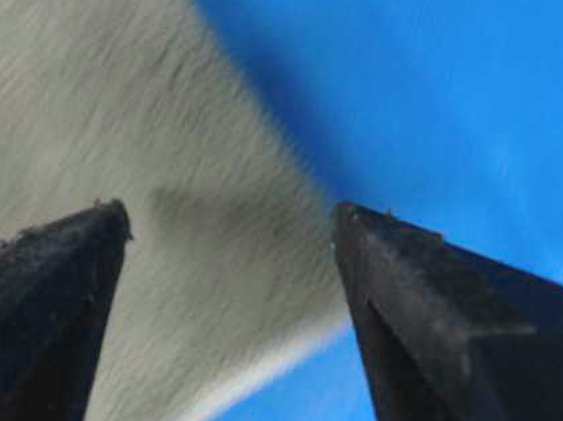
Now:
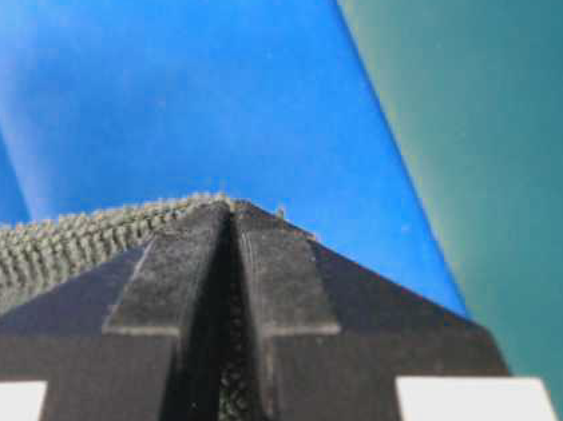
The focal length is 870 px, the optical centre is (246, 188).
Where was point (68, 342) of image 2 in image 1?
on the gripper
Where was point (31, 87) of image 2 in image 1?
out of view
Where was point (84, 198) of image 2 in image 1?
out of view
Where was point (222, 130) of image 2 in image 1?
out of view
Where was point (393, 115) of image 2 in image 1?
out of view
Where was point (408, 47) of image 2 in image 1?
out of view
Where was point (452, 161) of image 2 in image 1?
out of view
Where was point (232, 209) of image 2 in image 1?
on the gripper
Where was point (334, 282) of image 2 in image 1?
on the gripper
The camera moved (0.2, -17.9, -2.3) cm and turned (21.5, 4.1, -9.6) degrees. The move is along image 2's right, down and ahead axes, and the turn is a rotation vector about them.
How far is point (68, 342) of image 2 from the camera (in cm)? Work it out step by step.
In image 1: it moves with the camera, so can't triangulate
Estimated depth ≈ 8.7 cm
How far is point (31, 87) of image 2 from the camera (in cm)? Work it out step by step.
In image 1: out of view, so can't triangulate
Estimated depth ≈ 28.3 cm
